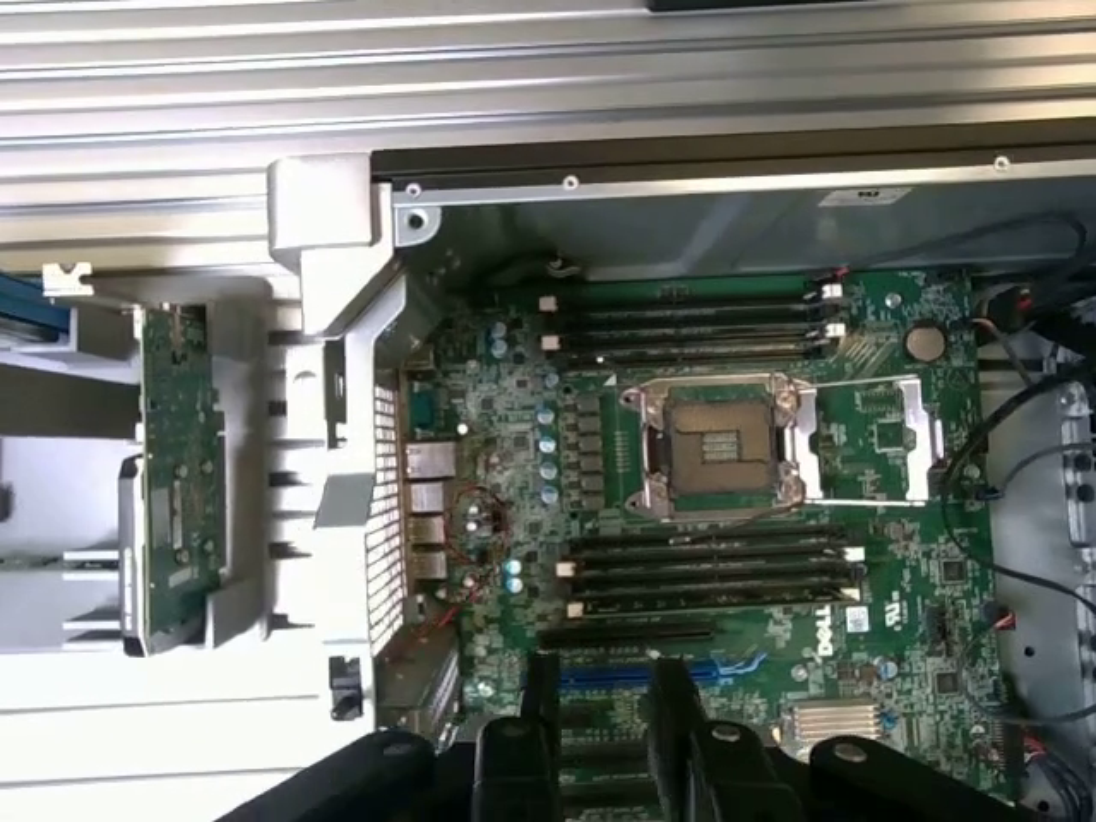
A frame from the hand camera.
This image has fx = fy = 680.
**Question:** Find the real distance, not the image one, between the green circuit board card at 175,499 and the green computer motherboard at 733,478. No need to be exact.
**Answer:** Roughly 28 cm in a straight line.

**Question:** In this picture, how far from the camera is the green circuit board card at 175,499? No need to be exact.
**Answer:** I'd say 32 cm.

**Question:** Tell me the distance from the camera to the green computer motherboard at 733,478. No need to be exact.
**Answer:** I'd estimate 36 cm.

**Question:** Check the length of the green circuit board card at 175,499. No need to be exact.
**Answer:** It's about 16 cm long.

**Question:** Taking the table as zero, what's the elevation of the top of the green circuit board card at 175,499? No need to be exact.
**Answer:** It reaches 8 cm.

